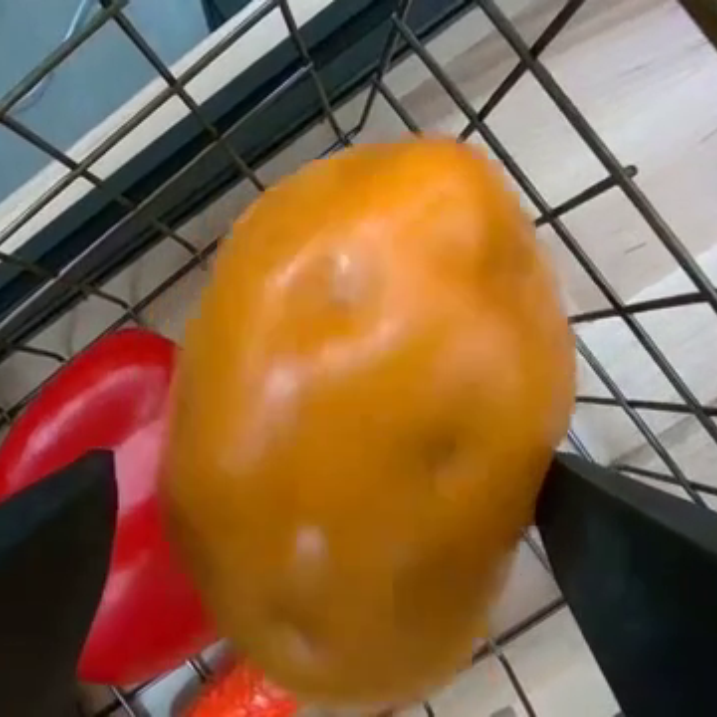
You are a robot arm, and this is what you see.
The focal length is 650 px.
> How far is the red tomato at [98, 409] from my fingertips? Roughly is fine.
6 cm
